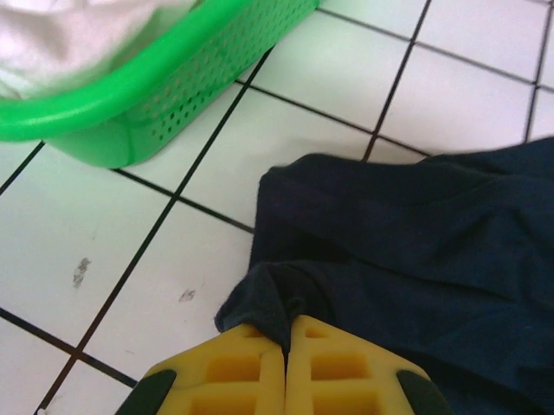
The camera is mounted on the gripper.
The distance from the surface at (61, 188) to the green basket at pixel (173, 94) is 0.098 m.
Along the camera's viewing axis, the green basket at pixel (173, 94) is 0.182 m out.
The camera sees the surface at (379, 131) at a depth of 0.238 m.
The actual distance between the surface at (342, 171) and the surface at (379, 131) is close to 0.049 m.
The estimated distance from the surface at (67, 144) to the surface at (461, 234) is 0.220 m.
